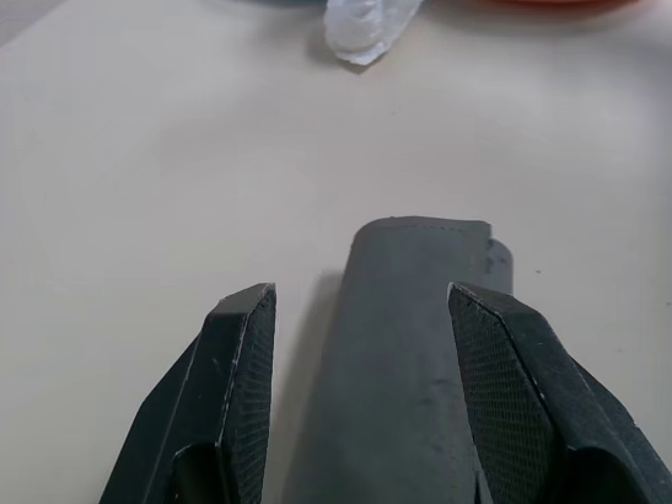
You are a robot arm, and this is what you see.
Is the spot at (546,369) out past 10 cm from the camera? No.
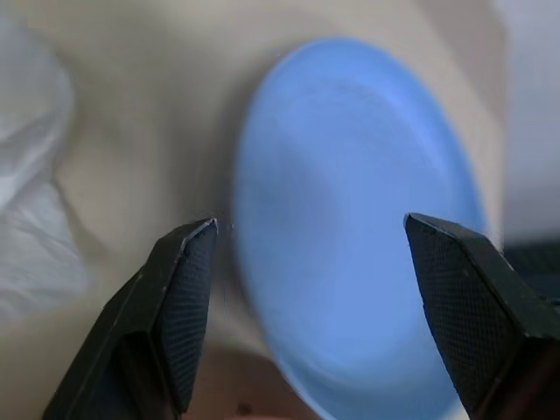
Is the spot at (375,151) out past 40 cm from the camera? No.
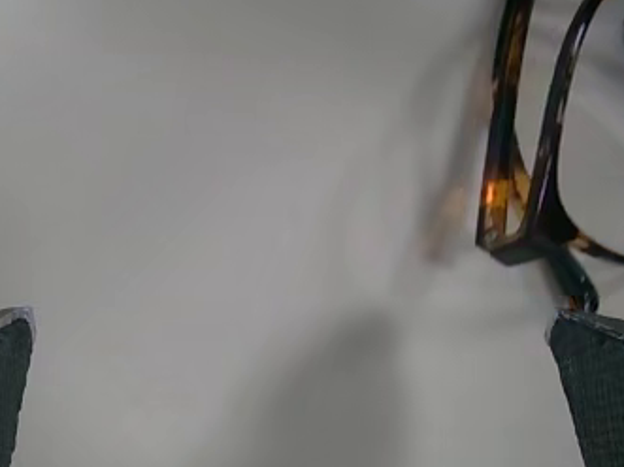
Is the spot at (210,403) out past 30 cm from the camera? No.
